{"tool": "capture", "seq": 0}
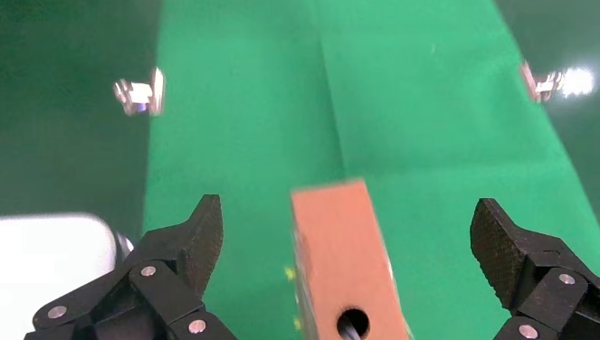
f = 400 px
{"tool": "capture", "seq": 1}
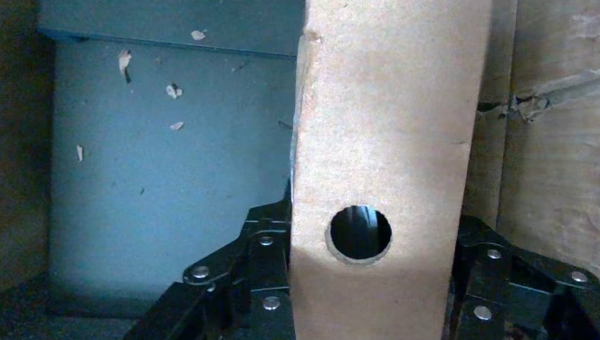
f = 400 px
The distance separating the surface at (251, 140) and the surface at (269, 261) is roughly 14.0 cm.
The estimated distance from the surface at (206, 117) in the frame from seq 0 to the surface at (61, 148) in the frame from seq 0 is 22.3 cm.
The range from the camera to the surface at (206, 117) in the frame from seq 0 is 63.1 cm.
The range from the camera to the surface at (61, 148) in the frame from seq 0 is 62.8 cm.
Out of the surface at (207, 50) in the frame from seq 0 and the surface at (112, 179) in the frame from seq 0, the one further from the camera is the surface at (207, 50) in the frame from seq 0.
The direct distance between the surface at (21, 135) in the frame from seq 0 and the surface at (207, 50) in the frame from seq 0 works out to 32.2 cm.
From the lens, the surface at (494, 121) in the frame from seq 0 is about 59.4 cm away.
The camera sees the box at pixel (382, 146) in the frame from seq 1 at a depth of 11.6 cm.
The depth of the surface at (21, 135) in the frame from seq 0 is 64.6 cm.
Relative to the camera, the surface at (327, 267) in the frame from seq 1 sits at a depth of 12.1 cm.
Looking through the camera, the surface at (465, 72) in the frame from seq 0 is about 64.4 cm away.
